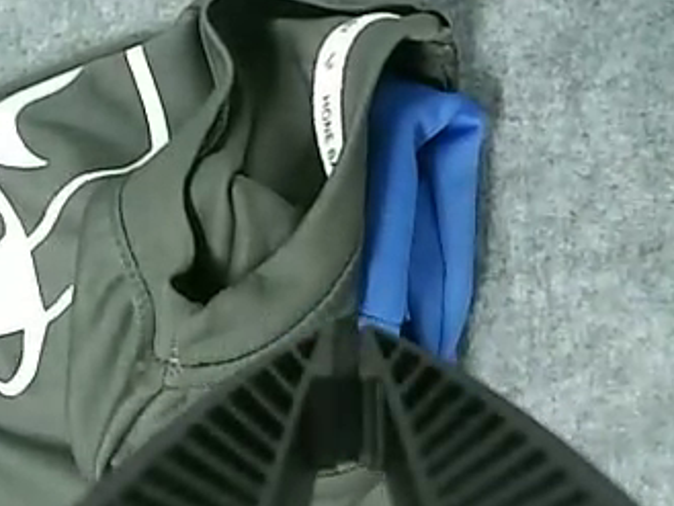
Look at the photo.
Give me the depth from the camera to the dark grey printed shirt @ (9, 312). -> 10.6 in
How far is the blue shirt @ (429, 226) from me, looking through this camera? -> 10.1 in
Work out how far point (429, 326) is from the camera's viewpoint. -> 10.2 in
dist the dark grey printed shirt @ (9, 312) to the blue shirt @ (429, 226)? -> 4.7 in
